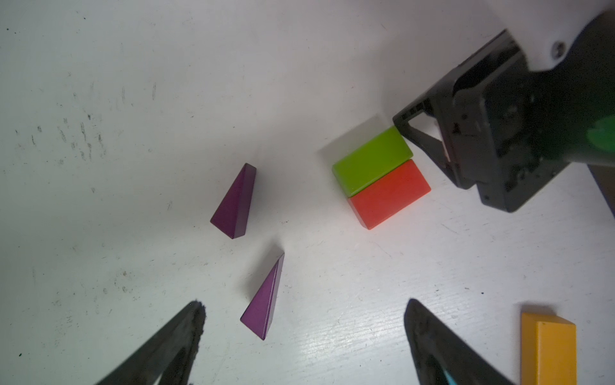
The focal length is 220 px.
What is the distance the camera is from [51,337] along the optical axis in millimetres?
228

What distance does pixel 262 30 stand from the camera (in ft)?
0.75

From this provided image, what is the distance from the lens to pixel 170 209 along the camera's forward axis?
22.5 cm

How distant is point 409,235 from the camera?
200 millimetres

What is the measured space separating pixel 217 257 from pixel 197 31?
8.98 inches

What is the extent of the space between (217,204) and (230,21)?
18.5cm

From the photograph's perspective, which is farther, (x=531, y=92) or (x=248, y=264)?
(x=248, y=264)

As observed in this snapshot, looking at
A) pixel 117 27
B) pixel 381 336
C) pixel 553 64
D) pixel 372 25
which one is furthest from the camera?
pixel 117 27

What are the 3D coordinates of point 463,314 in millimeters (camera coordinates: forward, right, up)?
(191, 142, -103)

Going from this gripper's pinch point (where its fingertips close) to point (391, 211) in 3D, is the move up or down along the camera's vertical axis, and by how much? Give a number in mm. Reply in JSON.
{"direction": "up", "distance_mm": 34}

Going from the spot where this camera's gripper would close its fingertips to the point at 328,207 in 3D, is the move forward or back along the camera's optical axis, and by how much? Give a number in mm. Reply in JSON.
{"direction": "forward", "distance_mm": 113}

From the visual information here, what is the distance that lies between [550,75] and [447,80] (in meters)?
0.04

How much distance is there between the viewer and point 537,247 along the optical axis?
18.8cm

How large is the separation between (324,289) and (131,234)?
20.7 cm

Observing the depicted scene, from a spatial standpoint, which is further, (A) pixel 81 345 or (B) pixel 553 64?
(A) pixel 81 345

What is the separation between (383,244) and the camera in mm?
201

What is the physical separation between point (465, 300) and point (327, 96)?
0.22 m

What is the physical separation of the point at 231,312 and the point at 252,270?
0.143 ft

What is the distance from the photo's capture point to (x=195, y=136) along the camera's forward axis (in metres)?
0.23

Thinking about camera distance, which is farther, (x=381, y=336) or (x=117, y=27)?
(x=117, y=27)

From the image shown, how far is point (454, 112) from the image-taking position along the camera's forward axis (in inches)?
4.15

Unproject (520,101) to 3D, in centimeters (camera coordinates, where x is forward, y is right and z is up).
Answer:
(9.4, 9.5, 3.6)

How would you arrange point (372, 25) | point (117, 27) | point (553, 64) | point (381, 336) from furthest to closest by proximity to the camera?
point (117, 27) → point (372, 25) → point (381, 336) → point (553, 64)

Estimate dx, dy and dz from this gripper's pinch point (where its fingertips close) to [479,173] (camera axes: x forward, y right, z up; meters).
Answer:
(0.016, 0.091, 0.058)

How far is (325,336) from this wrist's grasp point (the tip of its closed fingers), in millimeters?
133

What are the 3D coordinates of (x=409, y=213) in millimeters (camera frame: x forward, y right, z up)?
(201, 98, -21)

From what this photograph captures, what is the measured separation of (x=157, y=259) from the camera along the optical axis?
0.729ft
